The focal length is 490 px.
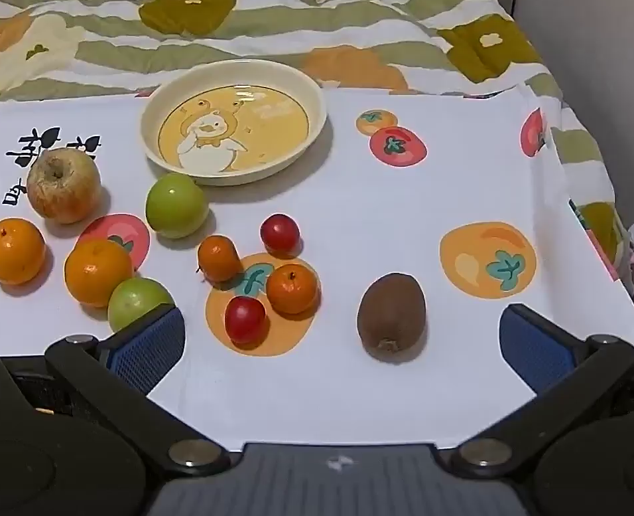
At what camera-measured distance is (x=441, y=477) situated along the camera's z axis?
0.054 meters

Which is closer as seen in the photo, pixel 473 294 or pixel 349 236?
pixel 473 294

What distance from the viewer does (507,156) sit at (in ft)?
1.605

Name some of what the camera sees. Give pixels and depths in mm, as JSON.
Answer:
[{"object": "brown kiwi", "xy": [392, 318], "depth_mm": 343}, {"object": "green apple", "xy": [176, 205], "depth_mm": 397}, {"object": "white printed cloth", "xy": [397, 222], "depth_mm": 440}, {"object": "empty cream plate", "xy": [235, 69], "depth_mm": 543}, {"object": "reddish apple", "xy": [63, 185], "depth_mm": 395}]

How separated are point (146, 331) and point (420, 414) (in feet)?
0.864

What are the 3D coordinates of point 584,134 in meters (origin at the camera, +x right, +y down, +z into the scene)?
(0.447, -0.195, 0.720)

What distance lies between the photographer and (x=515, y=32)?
3.034 ft

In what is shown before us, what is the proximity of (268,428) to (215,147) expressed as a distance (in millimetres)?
291

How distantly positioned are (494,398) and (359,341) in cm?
11.0

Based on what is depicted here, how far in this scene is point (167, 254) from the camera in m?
0.418

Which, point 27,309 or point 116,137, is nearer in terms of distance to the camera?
point 27,309

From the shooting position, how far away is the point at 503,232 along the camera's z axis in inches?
16.90

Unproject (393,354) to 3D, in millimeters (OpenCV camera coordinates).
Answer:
(56, 72, 362)

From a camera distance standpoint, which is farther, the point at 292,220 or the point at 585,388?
the point at 292,220

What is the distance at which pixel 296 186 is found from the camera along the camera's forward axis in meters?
0.466

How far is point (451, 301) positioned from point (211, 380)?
0.197 m

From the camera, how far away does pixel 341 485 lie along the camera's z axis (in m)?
0.054

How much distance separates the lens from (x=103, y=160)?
489 mm
